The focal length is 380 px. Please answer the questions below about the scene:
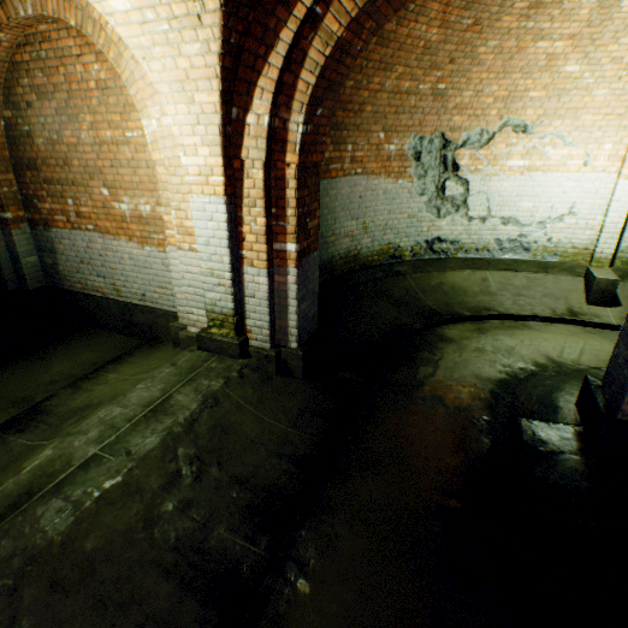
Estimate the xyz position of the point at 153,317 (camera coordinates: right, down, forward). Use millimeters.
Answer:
(-2445, 46, 5748)

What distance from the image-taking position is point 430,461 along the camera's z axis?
3.84 metres

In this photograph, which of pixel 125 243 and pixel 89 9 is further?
pixel 125 243

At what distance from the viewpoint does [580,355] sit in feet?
19.2

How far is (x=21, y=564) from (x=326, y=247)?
529 centimetres

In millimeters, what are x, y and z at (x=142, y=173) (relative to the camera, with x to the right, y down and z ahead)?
(-2239, -1825, 4951)

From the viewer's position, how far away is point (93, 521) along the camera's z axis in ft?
8.74

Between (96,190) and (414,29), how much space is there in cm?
489

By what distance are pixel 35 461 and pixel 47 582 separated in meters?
1.10

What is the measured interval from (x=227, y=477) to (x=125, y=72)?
14.2 ft

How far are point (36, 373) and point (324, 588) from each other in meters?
4.70

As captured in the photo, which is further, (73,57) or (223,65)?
(73,57)

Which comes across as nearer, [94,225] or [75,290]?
[94,225]

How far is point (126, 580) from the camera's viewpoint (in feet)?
8.19

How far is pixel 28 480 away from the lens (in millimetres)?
2901

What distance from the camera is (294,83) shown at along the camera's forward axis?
11.6 feet

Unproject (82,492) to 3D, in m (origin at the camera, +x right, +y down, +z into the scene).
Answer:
(-1.75, 1.34, 2.81)

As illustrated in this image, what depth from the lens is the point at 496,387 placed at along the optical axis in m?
5.03

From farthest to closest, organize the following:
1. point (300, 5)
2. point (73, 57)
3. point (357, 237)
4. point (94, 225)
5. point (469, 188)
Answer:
point (469, 188)
point (357, 237)
point (94, 225)
point (73, 57)
point (300, 5)

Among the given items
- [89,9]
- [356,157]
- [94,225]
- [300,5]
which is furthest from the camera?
[356,157]

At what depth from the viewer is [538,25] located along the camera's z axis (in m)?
5.73

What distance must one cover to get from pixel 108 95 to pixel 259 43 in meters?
2.48

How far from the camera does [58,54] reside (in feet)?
15.6
